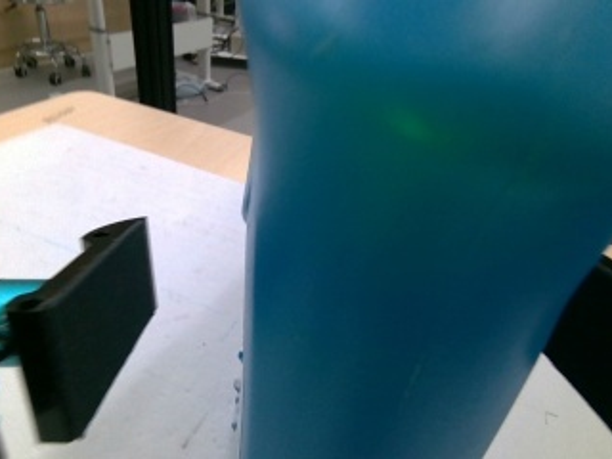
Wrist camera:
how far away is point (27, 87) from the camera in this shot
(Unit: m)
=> 2.085 m
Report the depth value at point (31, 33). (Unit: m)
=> 2.231 m
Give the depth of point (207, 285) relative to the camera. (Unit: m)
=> 0.223 m
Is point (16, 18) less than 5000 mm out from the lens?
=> yes
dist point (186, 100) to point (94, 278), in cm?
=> 227.5 cm
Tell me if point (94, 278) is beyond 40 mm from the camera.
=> yes
